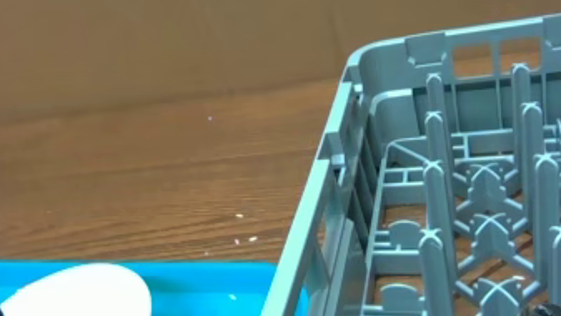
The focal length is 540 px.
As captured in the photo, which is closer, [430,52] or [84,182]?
[430,52]

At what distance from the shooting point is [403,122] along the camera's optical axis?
434mm

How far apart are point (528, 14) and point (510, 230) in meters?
0.310

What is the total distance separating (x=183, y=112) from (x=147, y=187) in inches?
6.43

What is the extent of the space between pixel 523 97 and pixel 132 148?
42.0 centimetres

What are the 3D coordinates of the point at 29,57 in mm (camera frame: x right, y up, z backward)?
(-352, 141, -735)

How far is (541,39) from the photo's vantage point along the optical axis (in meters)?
0.377

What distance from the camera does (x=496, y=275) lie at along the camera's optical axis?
0.320m

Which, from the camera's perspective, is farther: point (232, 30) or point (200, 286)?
point (232, 30)

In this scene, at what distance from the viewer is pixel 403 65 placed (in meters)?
0.412

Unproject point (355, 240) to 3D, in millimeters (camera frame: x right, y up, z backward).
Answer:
(43, -48, -318)

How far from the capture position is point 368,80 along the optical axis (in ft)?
1.365

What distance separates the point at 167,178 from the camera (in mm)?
530

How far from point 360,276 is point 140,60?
47.8cm

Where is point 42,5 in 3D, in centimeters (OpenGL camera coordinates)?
(-31.1, 19.9, -68.3)

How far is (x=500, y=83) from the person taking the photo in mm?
406

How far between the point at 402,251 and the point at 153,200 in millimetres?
253

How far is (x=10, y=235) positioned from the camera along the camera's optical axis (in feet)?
1.680

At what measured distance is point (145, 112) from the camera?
0.699m

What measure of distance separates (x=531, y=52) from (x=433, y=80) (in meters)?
0.073

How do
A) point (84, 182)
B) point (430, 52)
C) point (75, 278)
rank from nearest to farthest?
point (75, 278), point (430, 52), point (84, 182)

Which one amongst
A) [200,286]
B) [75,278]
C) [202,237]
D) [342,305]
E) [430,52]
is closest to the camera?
[342,305]

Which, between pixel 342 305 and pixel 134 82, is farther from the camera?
pixel 134 82
